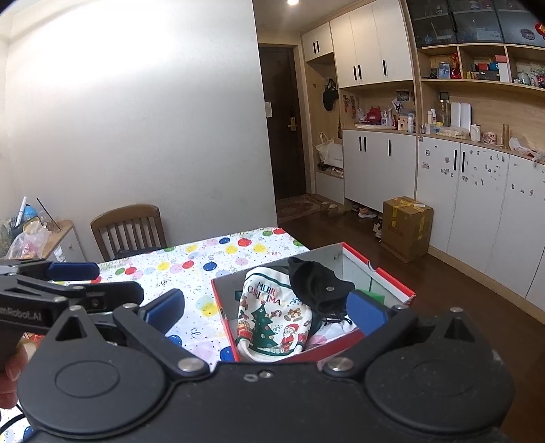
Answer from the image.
<question>At what distance from the camera does the stocking @ x=273, y=316 appear? No need to be exact.</question>
<answer>That's 37 centimeters.</answer>
<question>At what distance from the camera does point x=290, y=225 appear? No need to be exact.</question>
<answer>That's 268 centimeters.</answer>
<question>At what distance from the camera does point x=250, y=102 appear? No need to be exact.</question>
<answer>That's 134 centimeters.</answer>
<question>At what distance from the camera does point x=337, y=39 appear? No need to be exact.</question>
<answer>That's 199 centimeters.</answer>
<question>At what distance from the camera does point x=130, y=172 appear? No need to be exact.</question>
<answer>That's 122 centimeters.</answer>
<question>At what distance from the camera does point x=309, y=83 appear? No need to be exact.</question>
<answer>That's 278 centimeters.</answer>
<question>Please determine how far apart point x=111, y=154 and the stocking @ x=273, y=316 are. No need to be exact.</question>
<answer>127 centimeters</answer>
